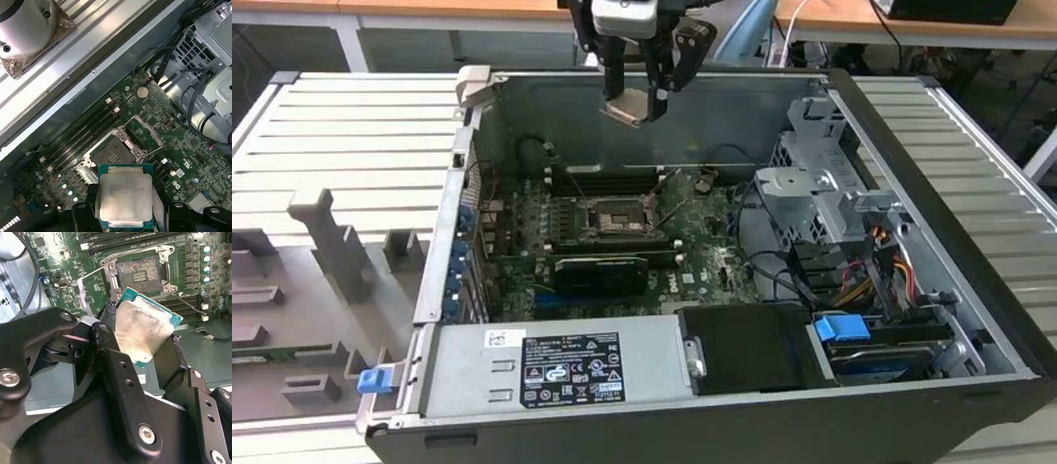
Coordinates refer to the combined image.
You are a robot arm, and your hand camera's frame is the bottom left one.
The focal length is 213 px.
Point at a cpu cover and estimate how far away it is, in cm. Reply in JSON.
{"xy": [114, 279], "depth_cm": 29.9}
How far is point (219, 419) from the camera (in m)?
0.086
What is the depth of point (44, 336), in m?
0.086
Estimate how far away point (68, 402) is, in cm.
24.9
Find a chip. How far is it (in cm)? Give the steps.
Position in the image: (143, 329)
Edges: (116, 315), (163, 343)
Size in the image = √((163 - 116)² + (343 - 315)²) = 55 px
Physical size ≈ 3.9 cm
Distance from the camera = focal length × physical size / size in the image = 213 × 3.9 / 55 = 15.1 cm
